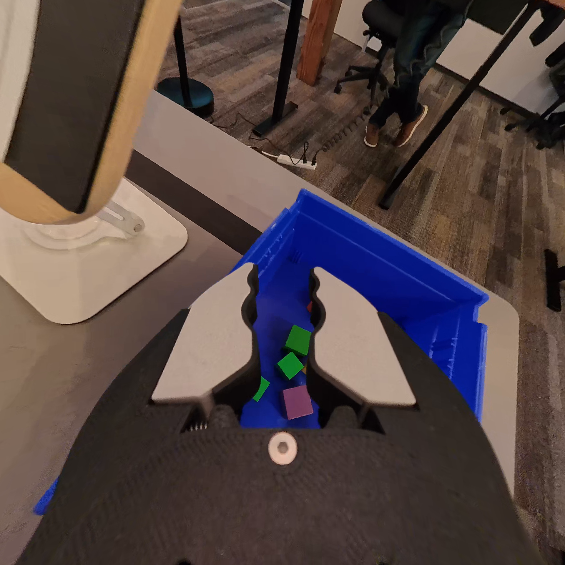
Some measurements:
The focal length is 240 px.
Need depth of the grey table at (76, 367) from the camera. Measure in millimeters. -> 222
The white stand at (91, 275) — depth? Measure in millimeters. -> 259
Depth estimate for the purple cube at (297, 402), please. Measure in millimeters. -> 221
